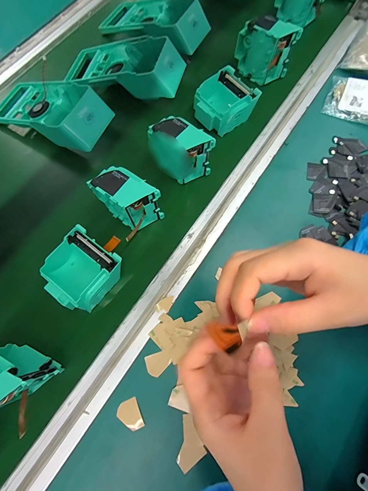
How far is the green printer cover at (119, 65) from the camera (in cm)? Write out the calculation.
Endpoints: (69, 68), (185, 68)
Actual span ~ 18.7 cm
Apparent span = 185 - 69 = 116 px
Focal length ~ 250 px
Distance from the camera = focal length * actual span / apparent span = 250 * 18.7 / 116 = 40.3 cm
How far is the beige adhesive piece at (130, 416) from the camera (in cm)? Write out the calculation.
Endpoints: (124, 401), (134, 431)
Actual span ~ 3.4 cm
Apparent span = sqrt((134 - 124)**2 + (431 - 401)**2) = 32 px
Distance from the camera = focal length * actual span / apparent span = 250 * 3.4 / 32 = 26.6 cm
